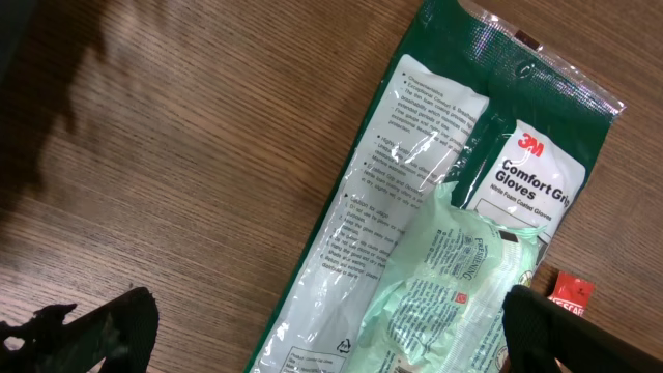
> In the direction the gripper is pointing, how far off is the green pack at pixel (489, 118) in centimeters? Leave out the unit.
10.3
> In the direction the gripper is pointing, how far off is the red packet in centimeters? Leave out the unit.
8.1
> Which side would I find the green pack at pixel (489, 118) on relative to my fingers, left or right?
right
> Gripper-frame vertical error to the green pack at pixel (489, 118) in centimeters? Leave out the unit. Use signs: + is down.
-2.7
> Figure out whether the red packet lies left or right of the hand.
right
